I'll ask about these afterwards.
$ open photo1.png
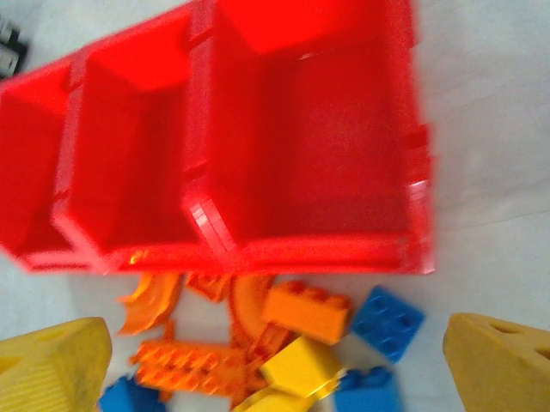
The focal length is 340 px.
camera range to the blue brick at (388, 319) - 19.0 cm.
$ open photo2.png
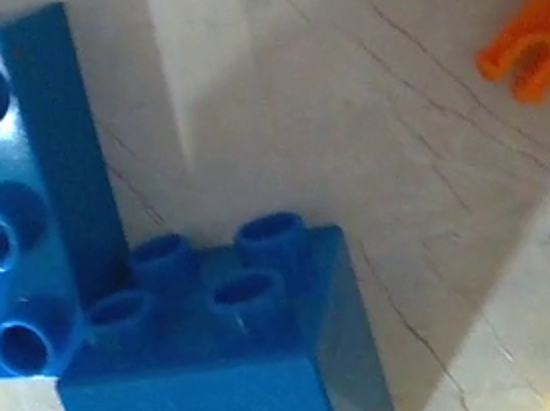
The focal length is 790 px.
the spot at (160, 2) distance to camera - 10.1 cm.
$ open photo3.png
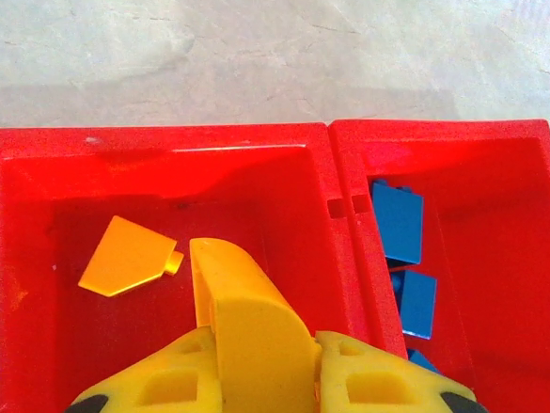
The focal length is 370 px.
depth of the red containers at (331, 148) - 14.5 cm.
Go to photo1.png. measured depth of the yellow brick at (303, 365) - 19.6 cm.
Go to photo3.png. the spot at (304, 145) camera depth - 14.1 cm.
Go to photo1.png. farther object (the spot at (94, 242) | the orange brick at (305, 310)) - The spot at (94, 242).
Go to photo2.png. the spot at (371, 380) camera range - 10.7 cm.
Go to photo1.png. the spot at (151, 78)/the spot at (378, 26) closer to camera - The spot at (378, 26).
